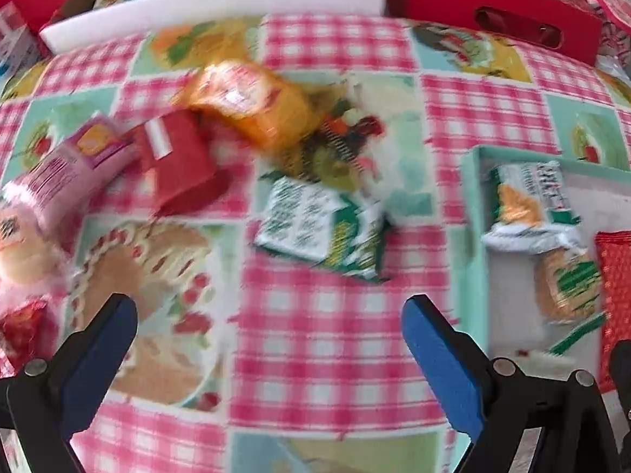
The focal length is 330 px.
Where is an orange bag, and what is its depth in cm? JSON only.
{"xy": [253, 106], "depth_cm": 18.4}
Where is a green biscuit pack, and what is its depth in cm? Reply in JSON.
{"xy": [320, 230], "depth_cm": 16.9}
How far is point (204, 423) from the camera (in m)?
0.154
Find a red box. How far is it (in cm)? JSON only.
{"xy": [177, 168], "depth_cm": 19.6}
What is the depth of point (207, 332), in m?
0.176
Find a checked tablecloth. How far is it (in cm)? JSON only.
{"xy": [323, 347], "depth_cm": 16.7}
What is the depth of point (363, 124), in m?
0.221
